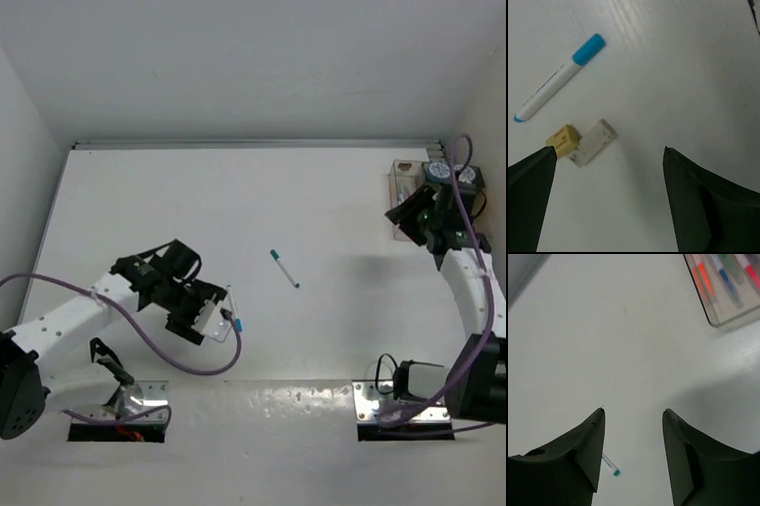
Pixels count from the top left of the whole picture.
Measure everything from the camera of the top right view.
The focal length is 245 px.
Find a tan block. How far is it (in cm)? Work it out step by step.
Position in the image: (564, 140)
Endpoints: (556, 131), (572, 150)
Apparent span = √((572 − 556)² + (150 − 131)²) = 25 px
Physical span ≈ 2.4 cm
Distance = focal length × physical span ÷ apparent span = 245 × 2.4 ÷ 25 = 23.5 cm
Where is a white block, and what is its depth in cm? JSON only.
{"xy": [595, 142], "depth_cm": 23.6}
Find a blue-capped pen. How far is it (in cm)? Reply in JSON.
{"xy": [558, 79], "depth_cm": 23.0}
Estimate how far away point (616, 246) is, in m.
0.284
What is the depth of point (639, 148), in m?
0.239
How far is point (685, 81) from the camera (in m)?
0.209
